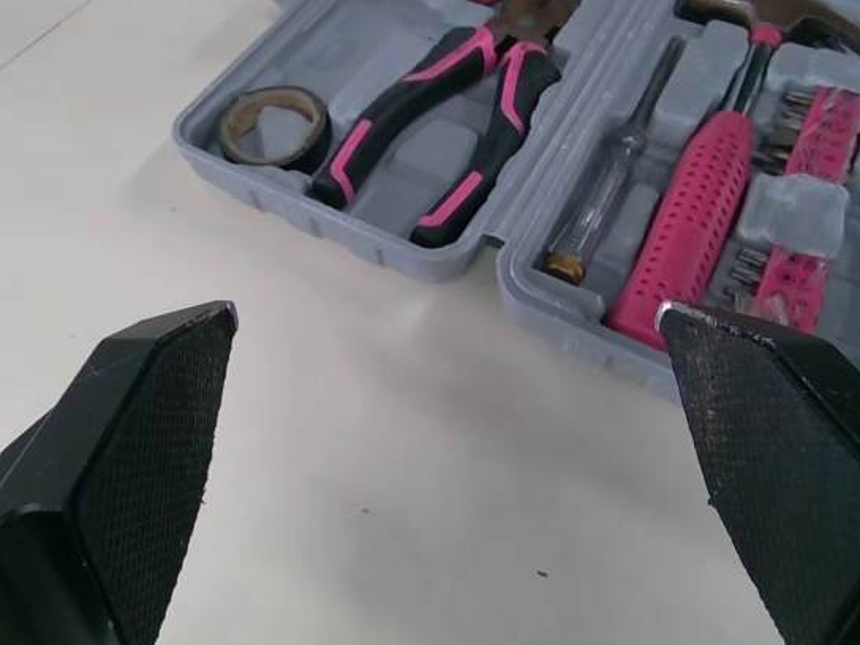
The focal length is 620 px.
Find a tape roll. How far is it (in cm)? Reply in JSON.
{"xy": [241, 116], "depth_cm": 24.0}
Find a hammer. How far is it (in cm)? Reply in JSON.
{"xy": [691, 228], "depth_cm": 19.7}
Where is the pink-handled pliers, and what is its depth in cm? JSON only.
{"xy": [511, 41], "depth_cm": 25.2}
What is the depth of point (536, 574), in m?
0.160
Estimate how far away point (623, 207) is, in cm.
21.2
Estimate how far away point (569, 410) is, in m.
0.183
